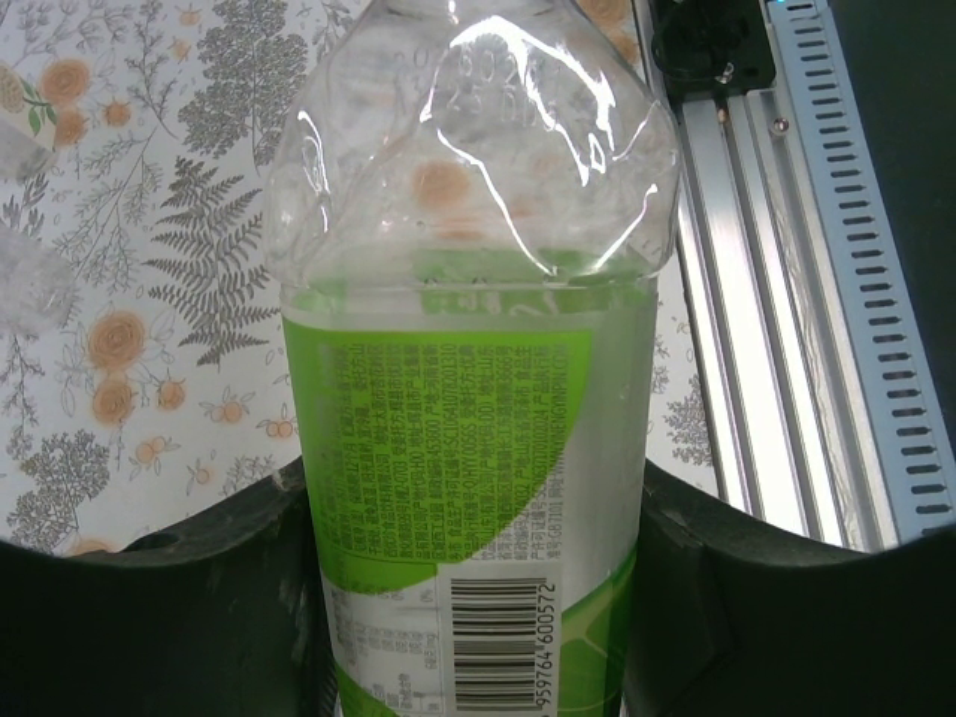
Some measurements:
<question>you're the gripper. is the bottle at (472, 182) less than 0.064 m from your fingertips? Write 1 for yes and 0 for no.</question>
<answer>0</answer>
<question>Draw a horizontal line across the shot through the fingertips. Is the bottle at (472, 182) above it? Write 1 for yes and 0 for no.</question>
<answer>1</answer>
